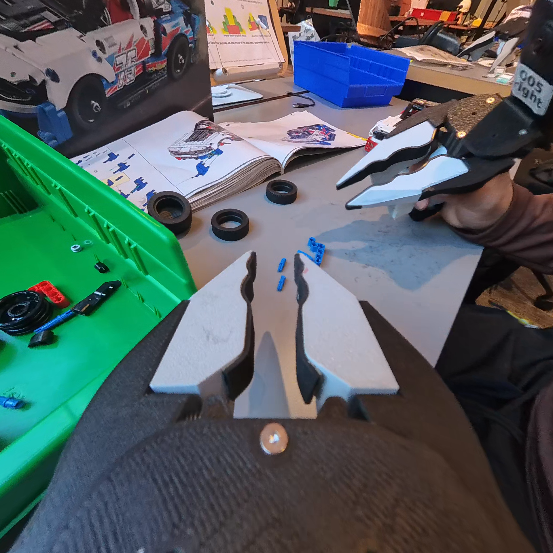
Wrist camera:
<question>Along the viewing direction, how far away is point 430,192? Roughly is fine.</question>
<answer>8 in</answer>
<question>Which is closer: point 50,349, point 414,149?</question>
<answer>point 50,349</answer>
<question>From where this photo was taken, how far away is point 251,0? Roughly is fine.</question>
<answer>20 in</answer>
